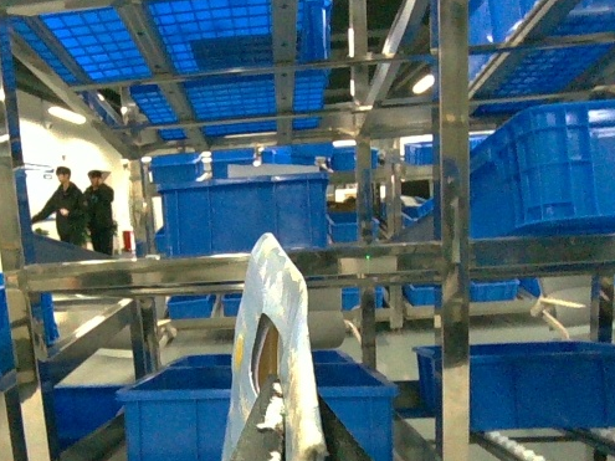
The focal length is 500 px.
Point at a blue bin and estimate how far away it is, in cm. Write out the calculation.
Pixel: (219, 215)
Edges: (164, 221), (325, 209)
Apparent size = √((325 − 164)² + (221 − 209)²) = 161 px
Physical size ≈ 33.1 cm
Distance from the camera = focal length × physical size ÷ apparent size = 500 × 33.1 ÷ 161 = 102.8 cm
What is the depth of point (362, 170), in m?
1.39
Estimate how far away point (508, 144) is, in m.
0.75
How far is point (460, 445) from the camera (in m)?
0.76
